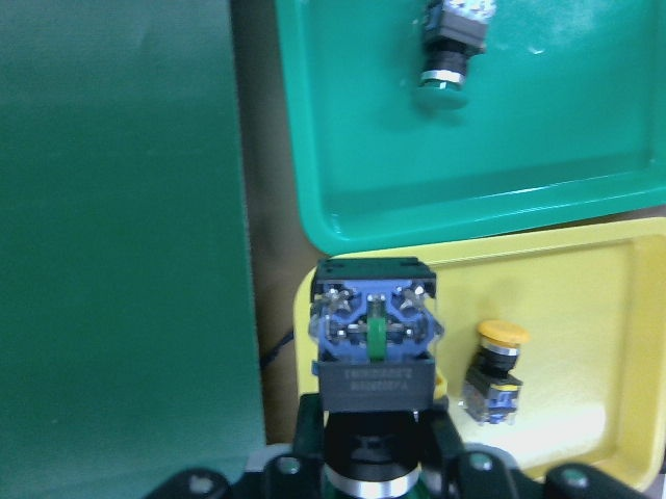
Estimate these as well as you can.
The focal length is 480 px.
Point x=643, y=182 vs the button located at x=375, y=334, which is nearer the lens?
the button located at x=375, y=334

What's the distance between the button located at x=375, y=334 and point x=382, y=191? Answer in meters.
Best guess: 0.228m.

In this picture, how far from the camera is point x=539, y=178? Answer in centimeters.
I'd estimate 38.8cm.

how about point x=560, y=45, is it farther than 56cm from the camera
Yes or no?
no

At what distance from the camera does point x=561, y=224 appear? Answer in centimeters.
About 38.4cm.

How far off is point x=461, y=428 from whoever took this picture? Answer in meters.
I'd say 0.412m.

